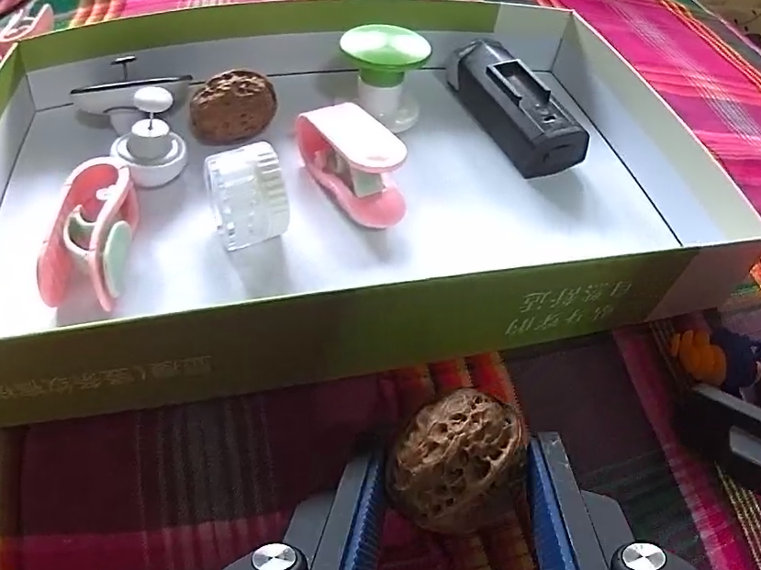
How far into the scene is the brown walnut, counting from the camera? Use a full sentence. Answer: Seen from the camera, the brown walnut lies at a depth of 4.2 inches.
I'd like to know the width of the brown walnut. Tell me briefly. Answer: The breadth of the brown walnut is about 1.1 inches.
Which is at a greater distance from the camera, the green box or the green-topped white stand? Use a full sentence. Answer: Comparing the green-topped white stand and the green box, the more distant object is the green-topped white stand.
